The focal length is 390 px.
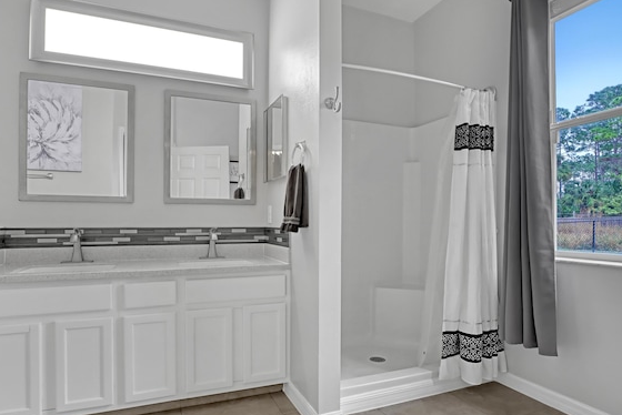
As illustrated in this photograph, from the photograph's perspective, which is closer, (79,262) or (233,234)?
(79,262)

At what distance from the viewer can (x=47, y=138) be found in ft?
7.99

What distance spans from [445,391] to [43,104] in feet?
10.2

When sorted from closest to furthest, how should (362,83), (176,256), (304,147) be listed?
(304,147), (176,256), (362,83)

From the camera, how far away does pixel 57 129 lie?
245 centimetres

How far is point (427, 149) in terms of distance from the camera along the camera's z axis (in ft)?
11.0

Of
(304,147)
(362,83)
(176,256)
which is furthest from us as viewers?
(362,83)

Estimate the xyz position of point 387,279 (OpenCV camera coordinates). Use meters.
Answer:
(0.66, 0.63, 3.36)

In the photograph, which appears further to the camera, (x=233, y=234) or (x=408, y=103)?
(x=408, y=103)

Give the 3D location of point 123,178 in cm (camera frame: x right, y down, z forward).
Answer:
(-125, -20, 259)

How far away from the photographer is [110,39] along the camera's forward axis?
2.59 meters

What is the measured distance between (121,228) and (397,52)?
275cm

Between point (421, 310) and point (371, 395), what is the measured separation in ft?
3.01

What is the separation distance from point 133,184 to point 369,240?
1.89 m

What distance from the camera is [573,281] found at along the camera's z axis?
2.15m

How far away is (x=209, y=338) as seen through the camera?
7.41 ft

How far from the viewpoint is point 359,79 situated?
335 cm

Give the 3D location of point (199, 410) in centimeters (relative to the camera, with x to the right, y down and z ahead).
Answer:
(-65, 119, 225)

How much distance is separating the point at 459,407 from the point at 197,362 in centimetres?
155

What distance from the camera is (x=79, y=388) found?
2.01 metres

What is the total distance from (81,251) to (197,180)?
0.86m

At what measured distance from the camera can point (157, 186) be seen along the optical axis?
2691 mm

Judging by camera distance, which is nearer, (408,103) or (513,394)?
(513,394)
